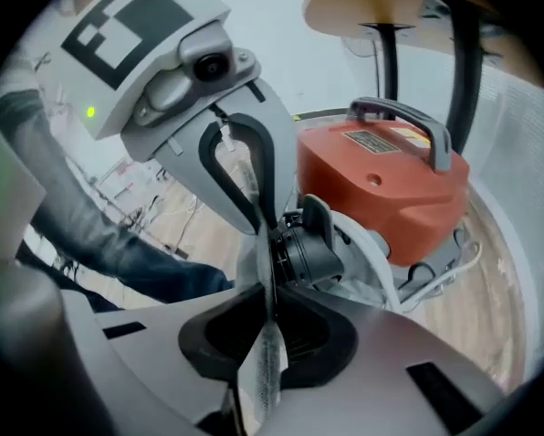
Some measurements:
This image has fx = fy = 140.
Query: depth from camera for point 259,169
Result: 0.124 meters
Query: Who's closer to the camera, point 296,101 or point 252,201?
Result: Point 252,201
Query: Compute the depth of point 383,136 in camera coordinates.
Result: 0.122 meters
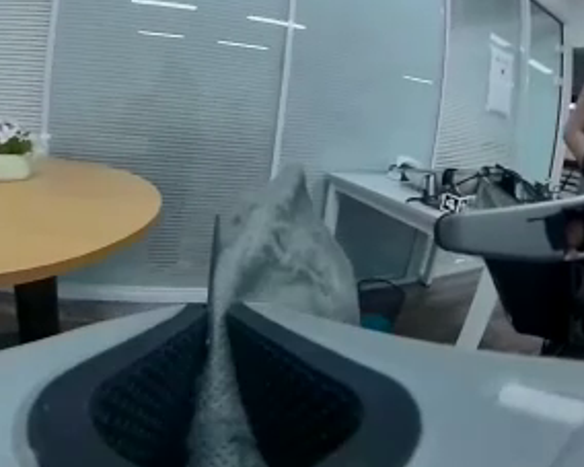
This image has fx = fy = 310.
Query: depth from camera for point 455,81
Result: 1.880 meters
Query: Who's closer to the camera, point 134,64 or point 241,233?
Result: Point 241,233
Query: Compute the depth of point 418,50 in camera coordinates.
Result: 1.666 meters
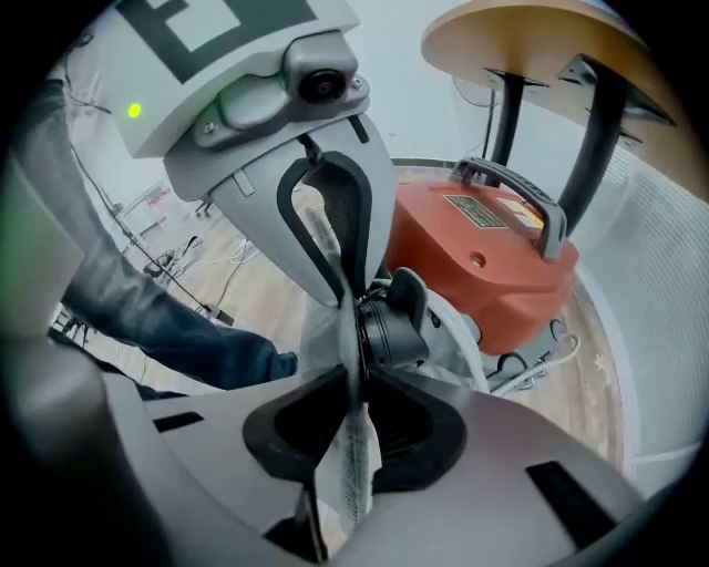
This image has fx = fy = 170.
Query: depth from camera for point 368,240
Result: 0.108 meters
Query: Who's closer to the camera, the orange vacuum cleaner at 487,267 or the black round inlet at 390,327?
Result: The orange vacuum cleaner
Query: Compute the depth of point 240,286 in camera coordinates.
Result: 0.692 meters
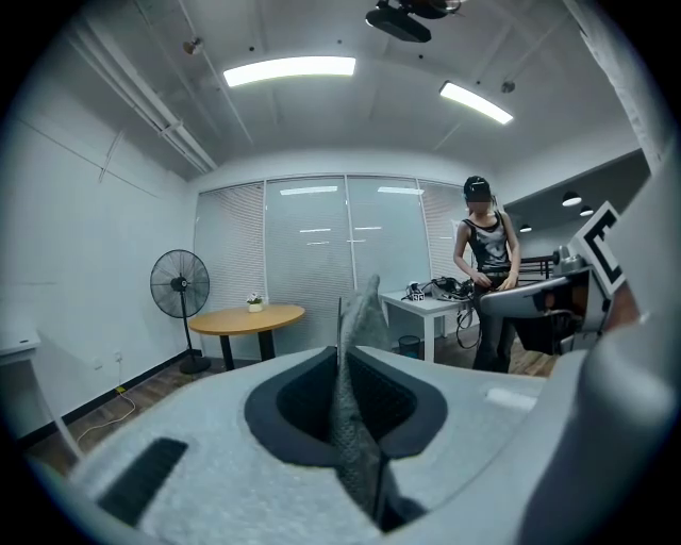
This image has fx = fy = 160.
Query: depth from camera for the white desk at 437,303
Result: 1.116 meters
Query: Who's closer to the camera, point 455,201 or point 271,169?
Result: Point 271,169
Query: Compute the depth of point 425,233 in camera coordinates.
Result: 2.143 meters
